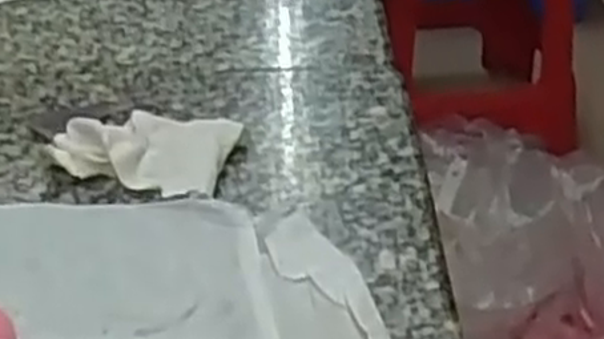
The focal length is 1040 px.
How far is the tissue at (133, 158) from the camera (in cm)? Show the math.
Edge pixels: (46, 146), (224, 164)
Actual size ~ 7.4 cm
Size in the image = sqrt((224 - 46)**2 + (164 - 146)**2) = 179 px
Distance = focal length * actual size / size in the image = 1040 * 7.4 / 179 = 43.0 cm
